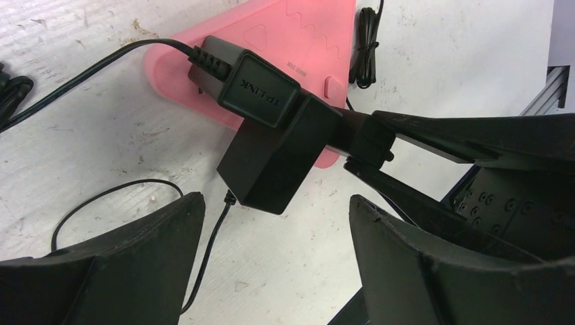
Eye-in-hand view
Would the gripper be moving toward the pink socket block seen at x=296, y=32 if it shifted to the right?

yep

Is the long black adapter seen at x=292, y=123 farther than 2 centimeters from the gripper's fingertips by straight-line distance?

yep

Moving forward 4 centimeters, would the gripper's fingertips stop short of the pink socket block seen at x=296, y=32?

yep

